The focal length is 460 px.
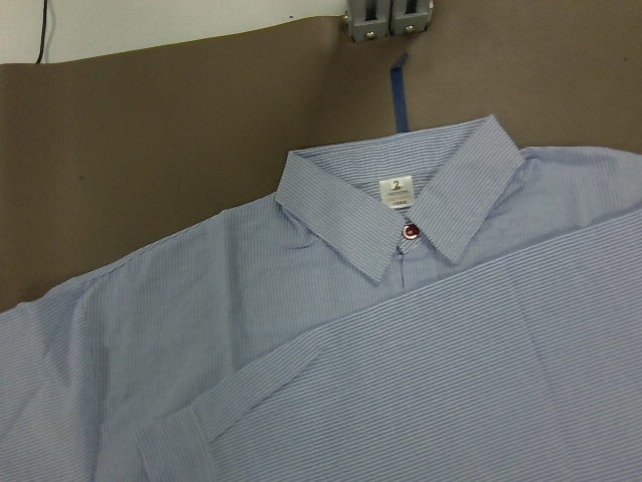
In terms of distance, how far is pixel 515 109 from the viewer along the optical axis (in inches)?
14.73

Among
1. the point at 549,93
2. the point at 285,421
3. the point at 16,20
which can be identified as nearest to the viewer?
the point at 285,421

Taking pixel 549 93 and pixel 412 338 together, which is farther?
pixel 549 93

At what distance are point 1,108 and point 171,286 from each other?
237 mm

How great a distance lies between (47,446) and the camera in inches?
13.94

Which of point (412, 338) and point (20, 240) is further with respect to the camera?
point (20, 240)

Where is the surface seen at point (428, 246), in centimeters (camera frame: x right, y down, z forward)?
(8.2, 0.5, 35.6)

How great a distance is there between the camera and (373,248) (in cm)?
35.9

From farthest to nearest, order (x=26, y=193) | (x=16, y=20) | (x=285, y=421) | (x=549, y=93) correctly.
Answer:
(x=16, y=20), (x=26, y=193), (x=549, y=93), (x=285, y=421)

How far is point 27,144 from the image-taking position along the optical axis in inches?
16.22

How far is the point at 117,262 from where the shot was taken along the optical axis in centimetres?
38.0

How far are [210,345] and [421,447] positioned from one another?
0.564 feet

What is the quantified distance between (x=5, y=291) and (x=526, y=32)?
1.593 ft

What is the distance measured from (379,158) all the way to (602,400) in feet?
0.776

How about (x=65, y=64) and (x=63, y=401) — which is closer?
(x=63, y=401)

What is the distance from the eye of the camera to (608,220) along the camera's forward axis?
34.7 cm

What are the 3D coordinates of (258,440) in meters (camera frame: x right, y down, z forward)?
(-0.047, 0.146, 0.338)

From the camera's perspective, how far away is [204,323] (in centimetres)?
36.2

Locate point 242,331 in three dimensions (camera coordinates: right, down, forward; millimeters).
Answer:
(-62, 71, 357)

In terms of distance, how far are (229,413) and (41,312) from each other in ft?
0.540

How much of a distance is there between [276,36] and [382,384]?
30.4 cm

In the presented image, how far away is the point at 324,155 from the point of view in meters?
0.380

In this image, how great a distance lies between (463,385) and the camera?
0.332 metres
